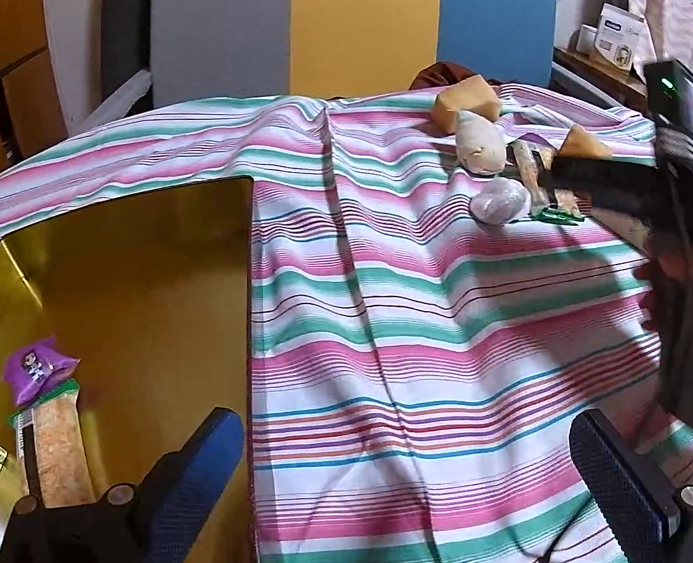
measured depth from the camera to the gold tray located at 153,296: 27.4 centimeters
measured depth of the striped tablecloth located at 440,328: 25.1 centimeters
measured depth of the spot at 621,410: 19.3 centimeters
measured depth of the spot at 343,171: 35.3 centimeters
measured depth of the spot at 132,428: 20.0 centimeters
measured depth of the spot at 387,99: 46.7 centimeters
